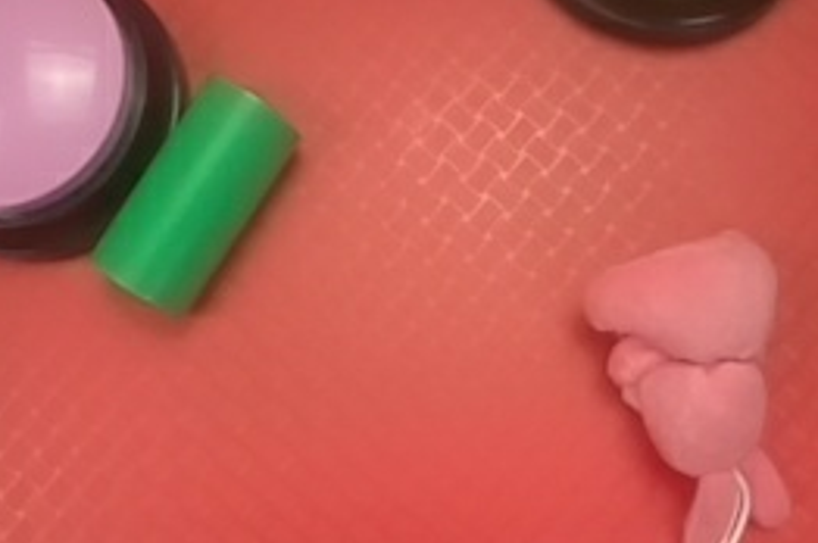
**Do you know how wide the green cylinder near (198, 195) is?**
0.029 m

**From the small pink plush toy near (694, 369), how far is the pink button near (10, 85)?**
0.191 m

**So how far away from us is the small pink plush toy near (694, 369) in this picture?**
0.266 m

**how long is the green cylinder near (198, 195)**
0.062 m

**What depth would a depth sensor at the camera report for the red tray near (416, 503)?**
0.290 m

